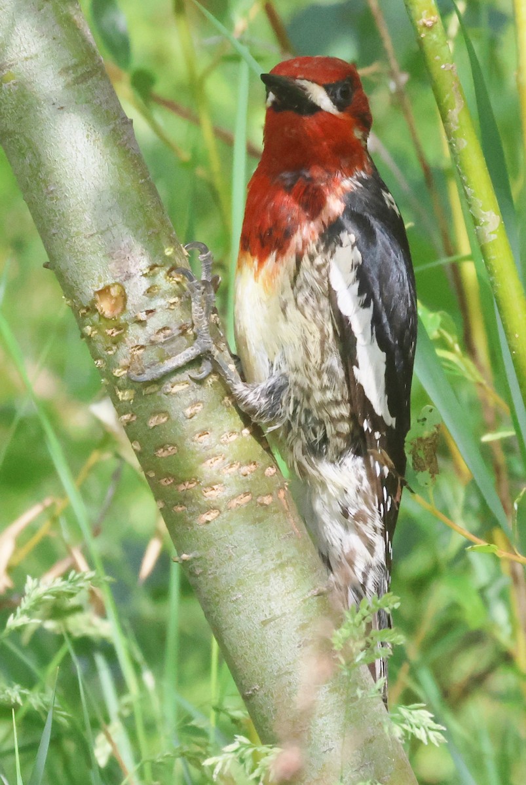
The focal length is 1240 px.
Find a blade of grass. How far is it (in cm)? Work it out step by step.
Location: (236, 184)
Edges: (232, 347), (244, 62)
Span in the image = √((244 − 232)² + (347 − 62)²) = 285 px
Actual span ≈ 8.9 cm
Distance = focal length × actual span ÷ span in the image = 1240 × 8.9 ÷ 285 = 38.7 cm
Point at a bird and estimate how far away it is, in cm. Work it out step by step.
Location: (325, 320)
Edges: (301, 56), (376, 678)
Span in the image = √((376 − 301)² + (678 − 56)²) = 627 px
Actual span ≈ 21.2 cm
Distance = focal length × actual span ÷ span in the image = 1240 × 21.2 ÷ 627 = 41.9 cm
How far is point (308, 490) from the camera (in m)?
0.438
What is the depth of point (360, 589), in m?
0.454
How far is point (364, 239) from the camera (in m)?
0.415
